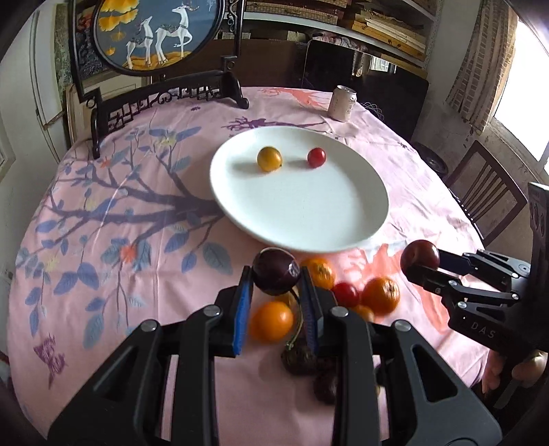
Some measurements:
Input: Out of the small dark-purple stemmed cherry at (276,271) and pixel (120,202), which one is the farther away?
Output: Pixel (120,202).
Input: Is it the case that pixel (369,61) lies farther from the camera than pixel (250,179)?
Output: Yes.
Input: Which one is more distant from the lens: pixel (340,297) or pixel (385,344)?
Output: Pixel (340,297).
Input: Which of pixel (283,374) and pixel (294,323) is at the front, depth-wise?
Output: Pixel (283,374).
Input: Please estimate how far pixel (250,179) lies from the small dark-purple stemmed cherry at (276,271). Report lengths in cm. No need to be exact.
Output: Around 21 centimetres.
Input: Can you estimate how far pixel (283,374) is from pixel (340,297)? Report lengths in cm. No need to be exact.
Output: Around 9 centimetres.
